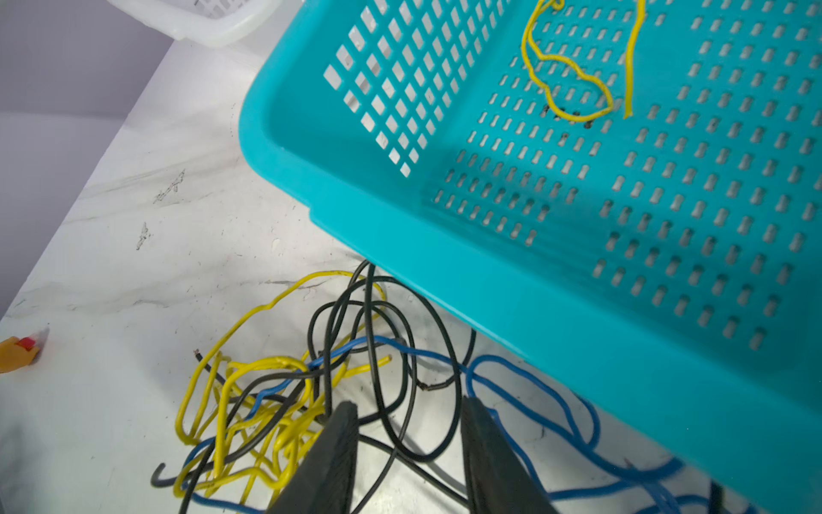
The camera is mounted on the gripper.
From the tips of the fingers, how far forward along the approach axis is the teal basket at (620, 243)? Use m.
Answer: The teal basket at (620, 243): 0.071 m.
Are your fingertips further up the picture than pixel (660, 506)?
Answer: Yes.
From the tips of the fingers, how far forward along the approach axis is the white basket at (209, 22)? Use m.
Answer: The white basket at (209, 22): 0.123 m.
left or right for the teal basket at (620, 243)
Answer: I'm going with right.
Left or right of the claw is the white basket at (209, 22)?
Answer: Going by the photo, left.
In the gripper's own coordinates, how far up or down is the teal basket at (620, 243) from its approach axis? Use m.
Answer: The gripper should go 0.023 m up.
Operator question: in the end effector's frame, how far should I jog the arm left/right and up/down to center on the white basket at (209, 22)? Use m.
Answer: Move 0.100 m left and 0.119 m up.
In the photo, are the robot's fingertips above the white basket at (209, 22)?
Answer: No.
